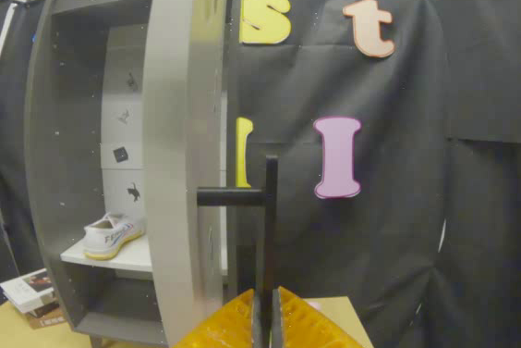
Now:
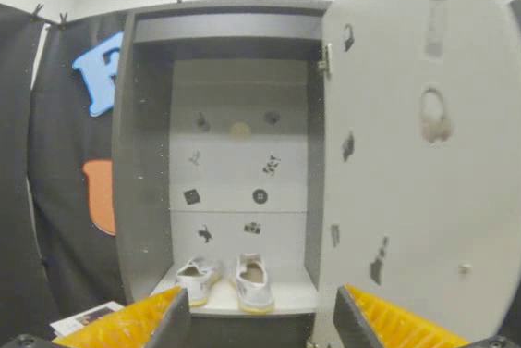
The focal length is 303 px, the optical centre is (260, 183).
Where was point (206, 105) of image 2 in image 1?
[136, 67]
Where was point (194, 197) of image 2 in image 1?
[123, 155]
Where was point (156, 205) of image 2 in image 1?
[86, 164]
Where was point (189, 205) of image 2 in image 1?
[119, 163]
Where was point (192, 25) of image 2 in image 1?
out of view
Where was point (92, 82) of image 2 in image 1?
hidden
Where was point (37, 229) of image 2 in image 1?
[0, 195]
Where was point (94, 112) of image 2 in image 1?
hidden
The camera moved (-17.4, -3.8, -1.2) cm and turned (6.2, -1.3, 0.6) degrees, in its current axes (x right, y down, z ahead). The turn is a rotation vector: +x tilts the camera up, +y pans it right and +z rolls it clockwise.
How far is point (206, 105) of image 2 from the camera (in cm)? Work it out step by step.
Same point in image 1: (136, 67)
Lens distortion: too large to triangulate
Estimated depth ≈ 75.4 cm
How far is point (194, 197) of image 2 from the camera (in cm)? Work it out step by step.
Same point in image 1: (123, 155)
Lens distortion: too large to triangulate
Estimated depth ≈ 74.9 cm
